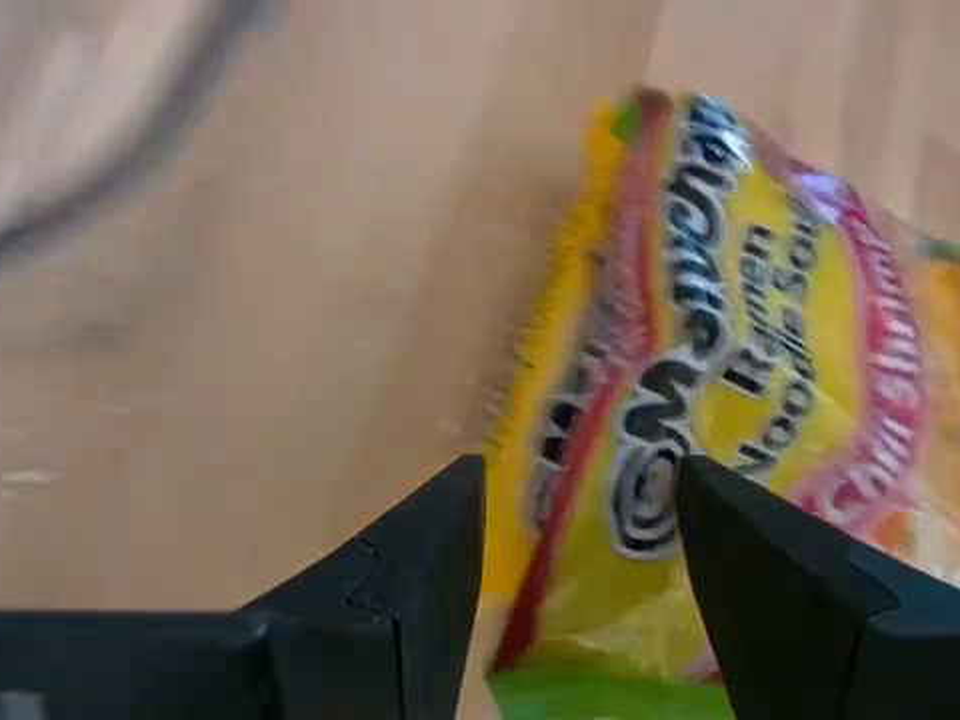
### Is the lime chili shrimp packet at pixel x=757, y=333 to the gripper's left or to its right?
Going by the photo, right.

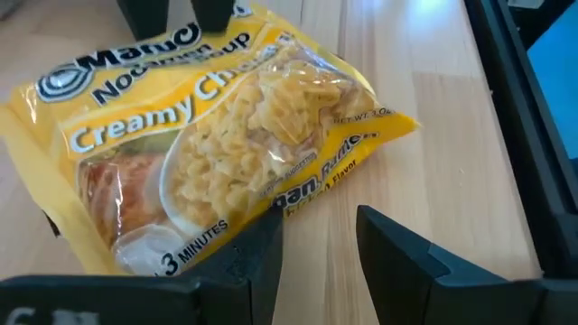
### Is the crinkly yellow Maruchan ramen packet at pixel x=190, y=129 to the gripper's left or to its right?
Going by the photo, left.

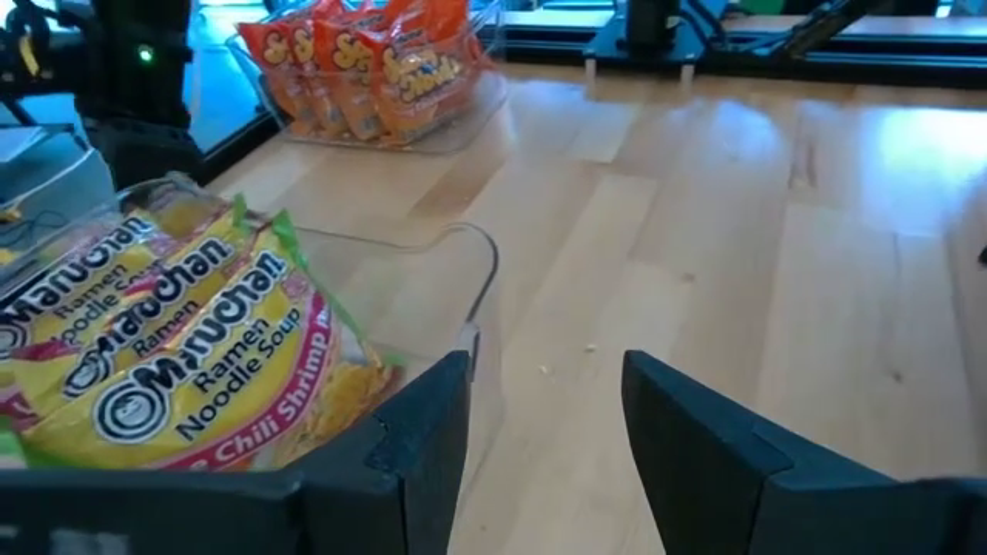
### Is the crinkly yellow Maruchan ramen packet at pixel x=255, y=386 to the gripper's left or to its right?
Going by the photo, left.

